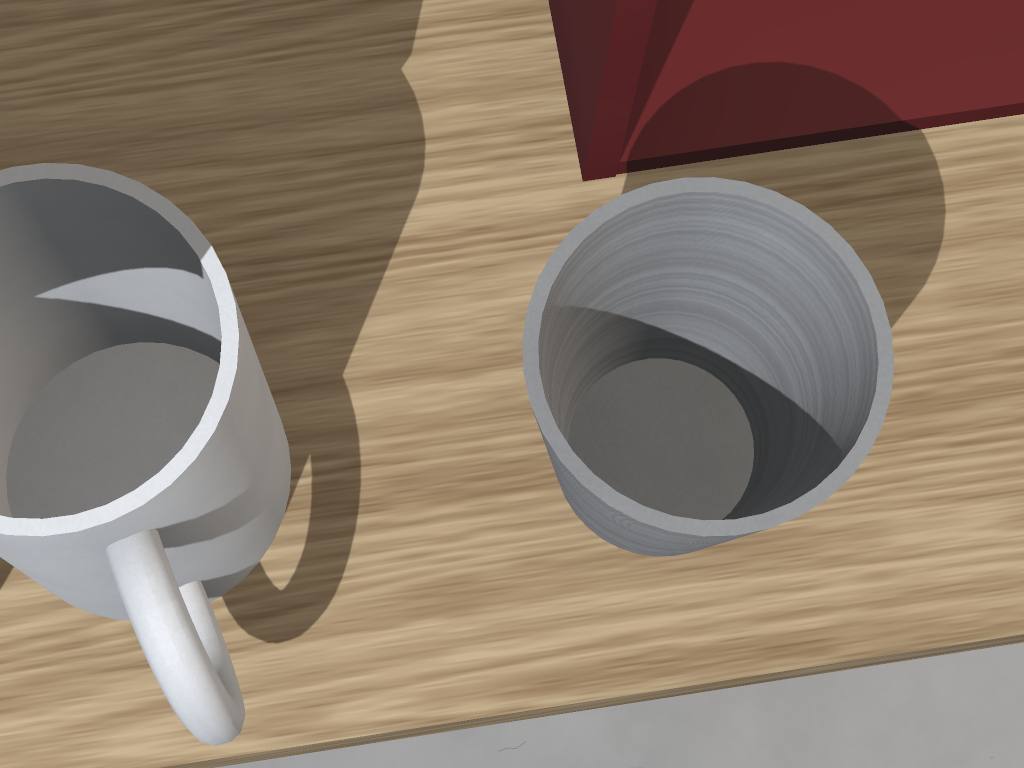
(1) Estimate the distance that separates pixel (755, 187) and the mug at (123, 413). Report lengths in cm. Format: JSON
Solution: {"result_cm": 16.0}
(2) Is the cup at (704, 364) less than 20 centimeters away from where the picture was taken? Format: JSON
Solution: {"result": false}
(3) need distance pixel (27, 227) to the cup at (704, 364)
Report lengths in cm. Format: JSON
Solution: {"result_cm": 16.1}
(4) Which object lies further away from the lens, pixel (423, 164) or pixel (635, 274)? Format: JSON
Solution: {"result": "pixel (423, 164)"}
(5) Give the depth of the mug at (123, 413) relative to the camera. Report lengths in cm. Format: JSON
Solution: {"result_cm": 43.0}
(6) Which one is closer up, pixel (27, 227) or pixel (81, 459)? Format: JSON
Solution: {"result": "pixel (27, 227)"}
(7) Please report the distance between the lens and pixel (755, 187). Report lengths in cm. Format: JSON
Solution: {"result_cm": 36.1}
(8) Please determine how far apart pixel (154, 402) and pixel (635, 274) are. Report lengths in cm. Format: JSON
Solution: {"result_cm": 11.9}
